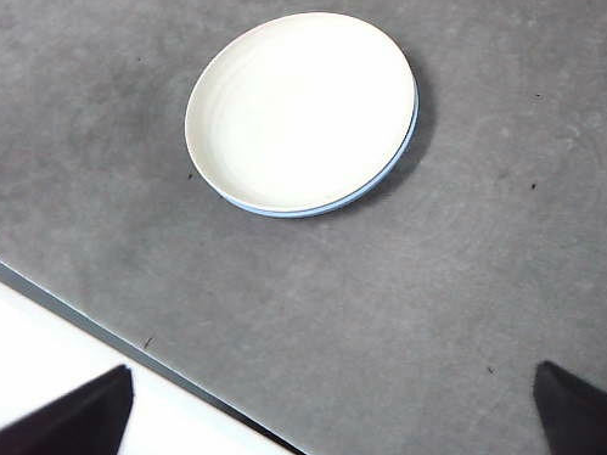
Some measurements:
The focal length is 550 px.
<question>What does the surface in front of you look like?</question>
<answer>It is a flat, mottled grey surface with a few small dark marks on it.</answer>
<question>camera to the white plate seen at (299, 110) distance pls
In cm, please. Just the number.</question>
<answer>51</answer>
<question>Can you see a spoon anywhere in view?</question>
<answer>No, there is no spoon in view.</answer>
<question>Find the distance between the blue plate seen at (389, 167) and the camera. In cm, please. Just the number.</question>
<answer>44</answer>
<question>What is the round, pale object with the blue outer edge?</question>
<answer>It is a shallow plate or dish.</answer>
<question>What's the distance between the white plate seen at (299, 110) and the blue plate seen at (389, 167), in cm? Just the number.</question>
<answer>11</answer>
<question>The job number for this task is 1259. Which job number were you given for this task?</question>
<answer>The job number is 1259.</answer>
